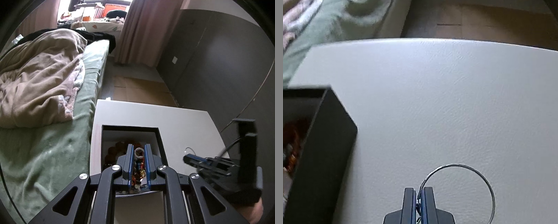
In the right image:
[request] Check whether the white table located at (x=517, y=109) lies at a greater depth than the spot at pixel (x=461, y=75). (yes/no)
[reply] no
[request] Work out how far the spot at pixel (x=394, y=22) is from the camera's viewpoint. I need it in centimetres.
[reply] 73.2 centimetres
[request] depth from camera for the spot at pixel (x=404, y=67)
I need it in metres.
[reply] 0.226 metres
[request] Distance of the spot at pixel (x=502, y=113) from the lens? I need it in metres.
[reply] 0.181 metres
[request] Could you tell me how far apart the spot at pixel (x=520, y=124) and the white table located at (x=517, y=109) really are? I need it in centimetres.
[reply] 1.5 centimetres
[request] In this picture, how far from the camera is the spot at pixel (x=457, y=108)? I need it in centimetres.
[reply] 18.9 centimetres
